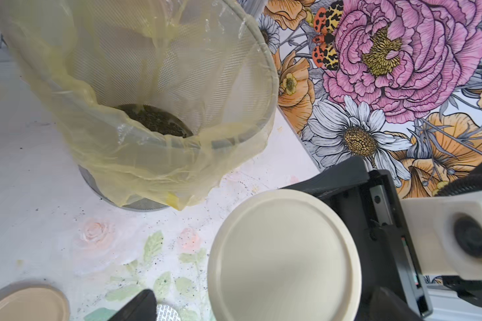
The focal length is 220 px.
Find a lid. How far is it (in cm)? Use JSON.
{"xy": [284, 264], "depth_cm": 10.9}
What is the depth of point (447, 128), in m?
0.539
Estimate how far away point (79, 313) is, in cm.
31.5
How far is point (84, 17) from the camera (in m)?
0.256
